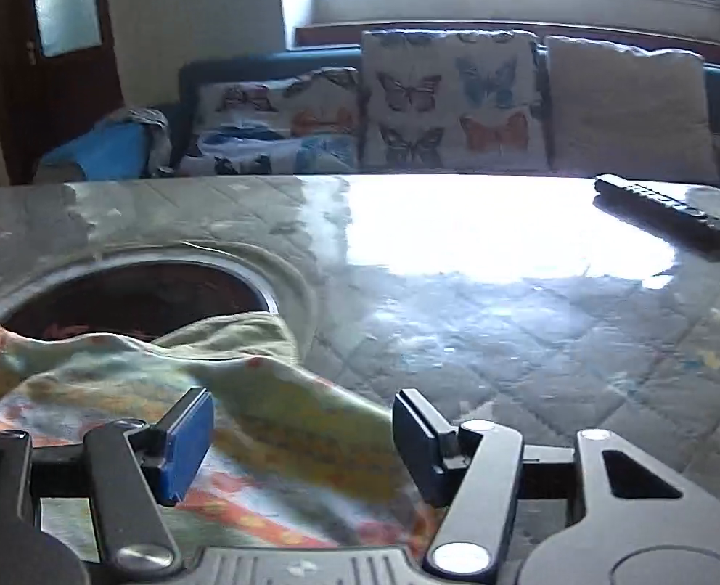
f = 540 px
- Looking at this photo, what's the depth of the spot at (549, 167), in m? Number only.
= 1.666
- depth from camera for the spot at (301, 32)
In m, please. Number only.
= 2.038
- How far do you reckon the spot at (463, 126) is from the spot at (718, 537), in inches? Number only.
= 68.0
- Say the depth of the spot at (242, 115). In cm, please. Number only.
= 179.1
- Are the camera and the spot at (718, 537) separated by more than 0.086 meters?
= No
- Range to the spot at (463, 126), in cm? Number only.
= 166.1
